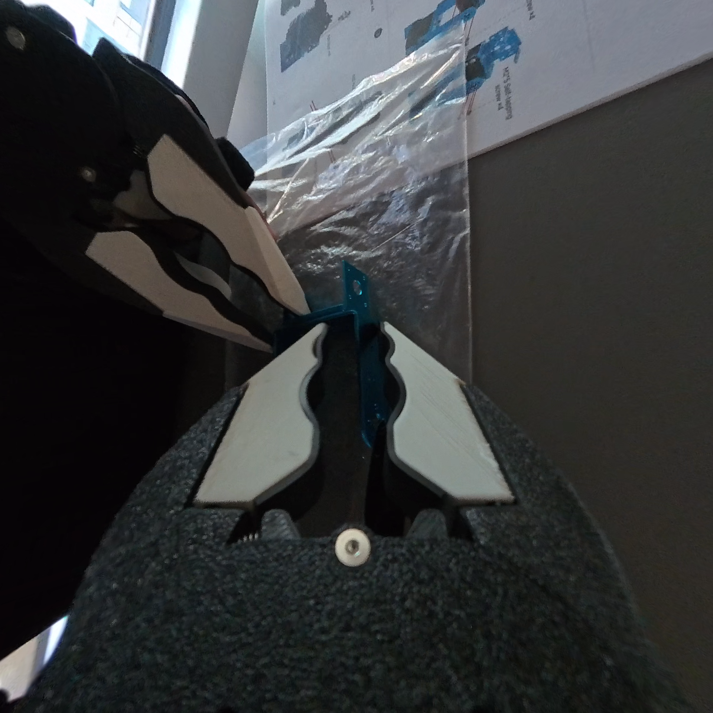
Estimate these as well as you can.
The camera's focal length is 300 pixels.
Prompt: Identify whichever of the surface at x=13, y=403 and the surface at x=627, y=625 lies farther from the camera. Reply in plain English.
Response: The surface at x=13, y=403.

Prompt: Of the surface at x=58, y=287 and the surface at x=164, y=137, which has the smaller depth? Reply in plain English.
Response: The surface at x=164, y=137 is nearer the lens.

Prompt: How far is the surface at x=39, y=139 from where the picture was taken? Reply in plain English.
Response: Roughly 121 millimetres from the viewpoint.

Prompt: What's the camera's distance to the surface at x=406, y=190? Reply in plain English.
Response: Depth: 160 millimetres.

